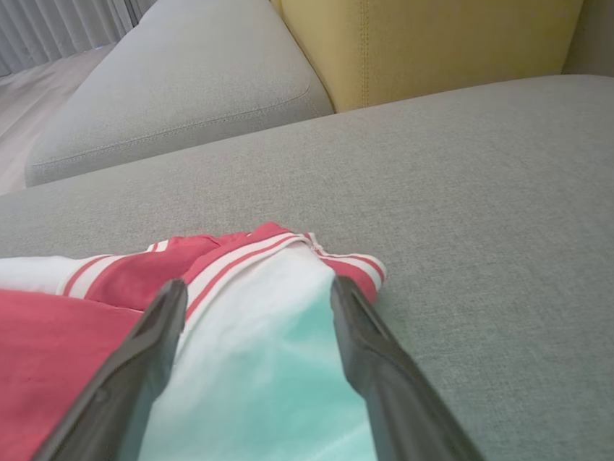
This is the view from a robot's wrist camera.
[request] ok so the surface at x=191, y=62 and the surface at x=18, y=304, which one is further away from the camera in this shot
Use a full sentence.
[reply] Of the pair the surface at x=191, y=62 and the surface at x=18, y=304, the one farther out is the surface at x=191, y=62.
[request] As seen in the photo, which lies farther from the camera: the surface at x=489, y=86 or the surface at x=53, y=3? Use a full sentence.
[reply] Comparing how far the surface at x=489, y=86 and the surface at x=53, y=3 are from the camera, the farther is the surface at x=53, y=3.
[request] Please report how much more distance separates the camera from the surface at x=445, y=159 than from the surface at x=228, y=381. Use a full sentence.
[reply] Compared with the surface at x=228, y=381, the surface at x=445, y=159 is farther from the lens by 16.3 centimetres.
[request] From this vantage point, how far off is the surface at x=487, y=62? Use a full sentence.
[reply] The z-distance from the camera to the surface at x=487, y=62 is 52.6 centimetres.
